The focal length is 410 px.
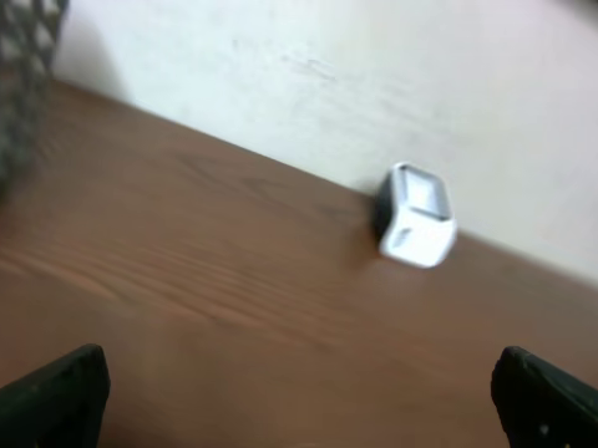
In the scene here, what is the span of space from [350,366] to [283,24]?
424mm

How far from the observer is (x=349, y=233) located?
20.93 inches

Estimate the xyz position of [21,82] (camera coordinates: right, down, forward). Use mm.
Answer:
(-179, -91, 259)

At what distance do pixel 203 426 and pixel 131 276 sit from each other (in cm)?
13.1

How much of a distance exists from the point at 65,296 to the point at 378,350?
26.0 centimetres

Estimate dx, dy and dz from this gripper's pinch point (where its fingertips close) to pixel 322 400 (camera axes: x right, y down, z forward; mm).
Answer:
(18, 97, 205)

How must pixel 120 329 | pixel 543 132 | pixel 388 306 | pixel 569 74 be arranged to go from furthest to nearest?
pixel 543 132, pixel 569 74, pixel 388 306, pixel 120 329

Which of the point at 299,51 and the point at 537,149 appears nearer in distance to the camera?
the point at 299,51

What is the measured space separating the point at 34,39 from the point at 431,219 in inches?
17.30

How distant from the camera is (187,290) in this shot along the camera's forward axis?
0.33m

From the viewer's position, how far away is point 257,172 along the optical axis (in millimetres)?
560

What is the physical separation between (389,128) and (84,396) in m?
0.58

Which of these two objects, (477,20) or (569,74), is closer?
(477,20)

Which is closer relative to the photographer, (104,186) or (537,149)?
(104,186)

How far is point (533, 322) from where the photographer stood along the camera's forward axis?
547 mm

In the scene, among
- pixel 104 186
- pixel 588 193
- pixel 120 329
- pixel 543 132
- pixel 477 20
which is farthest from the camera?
pixel 588 193

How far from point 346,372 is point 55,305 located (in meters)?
0.22

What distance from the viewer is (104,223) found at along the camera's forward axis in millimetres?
353

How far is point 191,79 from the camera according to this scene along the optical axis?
0.55 meters

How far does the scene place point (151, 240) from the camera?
0.36 m

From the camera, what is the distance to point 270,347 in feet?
1.05

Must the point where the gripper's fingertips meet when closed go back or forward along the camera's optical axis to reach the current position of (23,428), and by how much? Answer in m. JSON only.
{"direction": "back", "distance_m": 0.028}

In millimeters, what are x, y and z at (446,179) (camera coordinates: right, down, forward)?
(240, -72, 658)

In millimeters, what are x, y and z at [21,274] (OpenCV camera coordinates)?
(-193, 35, 278)

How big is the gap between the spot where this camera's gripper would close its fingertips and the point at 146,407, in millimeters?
189

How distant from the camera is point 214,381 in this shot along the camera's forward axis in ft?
0.91

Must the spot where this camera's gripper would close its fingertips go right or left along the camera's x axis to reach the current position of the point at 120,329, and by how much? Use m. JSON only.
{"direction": "left", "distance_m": 0.122}
